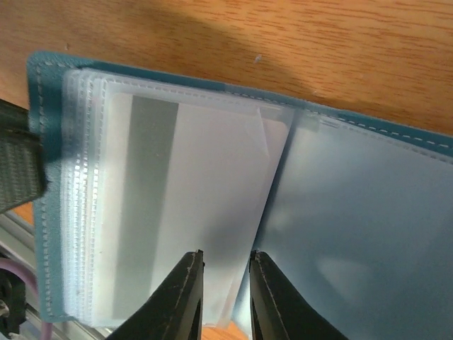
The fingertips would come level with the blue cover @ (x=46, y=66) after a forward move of 0.3 in.
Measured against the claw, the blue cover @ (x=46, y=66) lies left.
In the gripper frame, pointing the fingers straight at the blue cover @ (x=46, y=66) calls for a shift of 1.9 in to the left and 2.5 in up.
